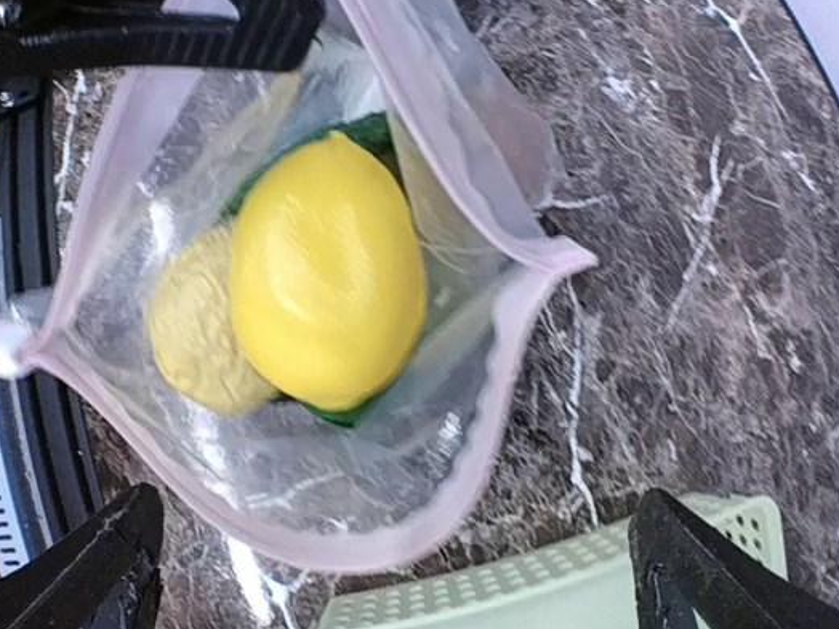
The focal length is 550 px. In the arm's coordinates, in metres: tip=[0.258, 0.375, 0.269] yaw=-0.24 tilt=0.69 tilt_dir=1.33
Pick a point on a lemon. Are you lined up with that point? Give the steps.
Lemon: pixel (324, 264)
Spot straight below the gripper: (402, 427)
Offset right in the picture ~ -0.022 m
Offset up in the picture ~ 0.061 m
Picture right, in the arm's axes = (cos(yaw), sin(yaw)) = (cos(-0.24), sin(-0.24)) = (0.971, -0.238)
Picture up, in the arm's axes = (-sin(yaw), cos(yaw)) = (0.238, 0.971)
Move = offset right * picture right + offset up * picture up = -0.022 * (0.971, -0.238) + 0.061 * (0.238, 0.971) = (-0.007, 0.064) m
New position = tip + move = (0.258, 0.375) + (-0.007, 0.064) = (0.251, 0.439) m
Length of the move = sqrt((-0.007)**2 + 0.064**2) = 0.064 m
Lined up (within 0.02 m)? 0.064 >= 0.02, so no
